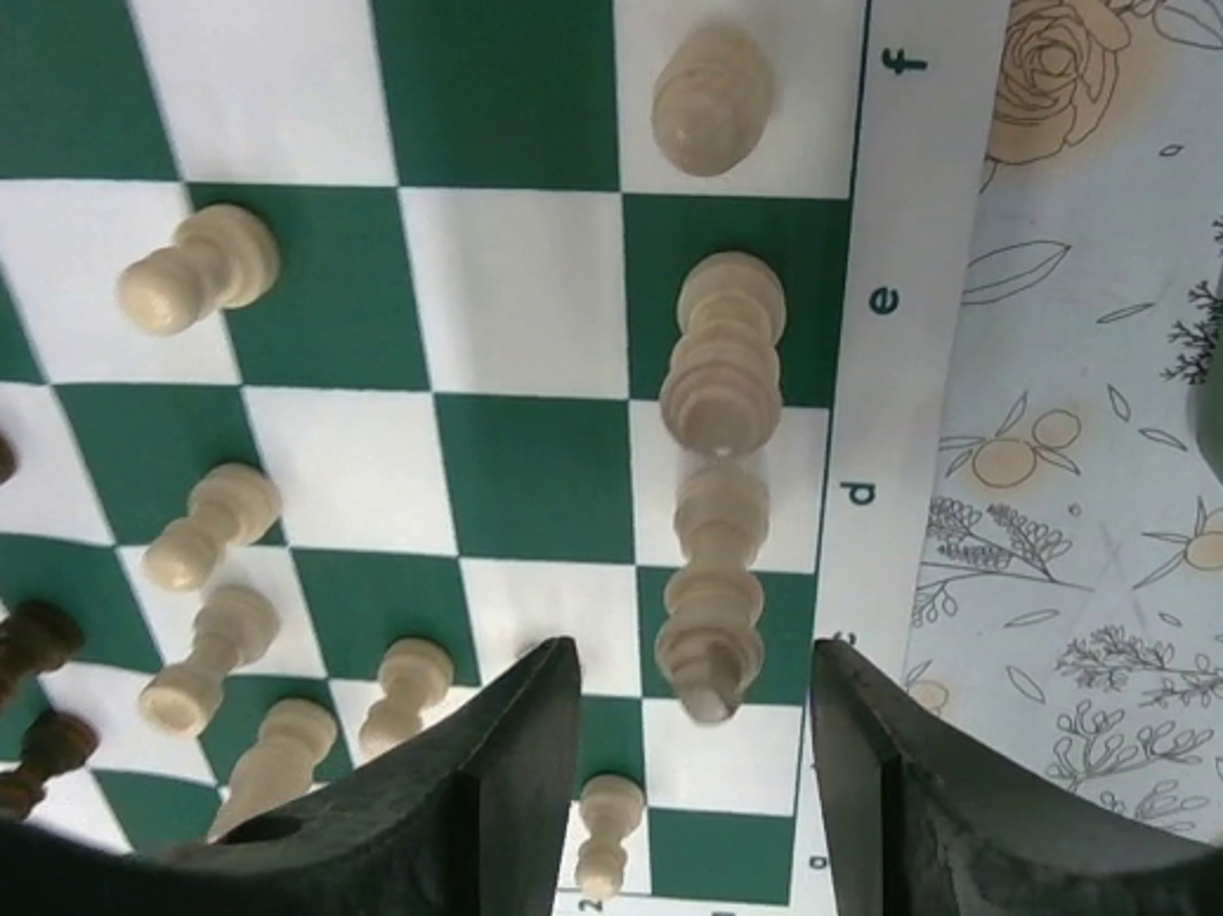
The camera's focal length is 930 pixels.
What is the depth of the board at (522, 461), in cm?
18.8
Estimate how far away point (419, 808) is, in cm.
8.1
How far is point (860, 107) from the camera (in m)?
0.141
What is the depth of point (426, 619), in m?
0.205
